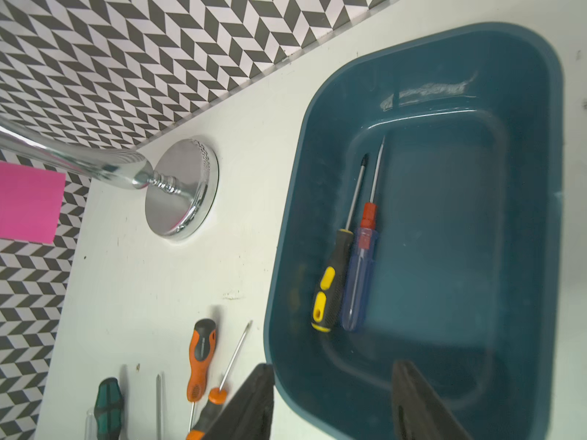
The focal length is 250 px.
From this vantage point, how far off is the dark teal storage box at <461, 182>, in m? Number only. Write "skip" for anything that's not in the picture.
0.186
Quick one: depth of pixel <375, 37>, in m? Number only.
0.276
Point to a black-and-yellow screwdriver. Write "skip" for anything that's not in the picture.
<331, 281>
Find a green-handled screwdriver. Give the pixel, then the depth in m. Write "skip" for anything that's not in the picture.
<109, 407>, 0.341 meters
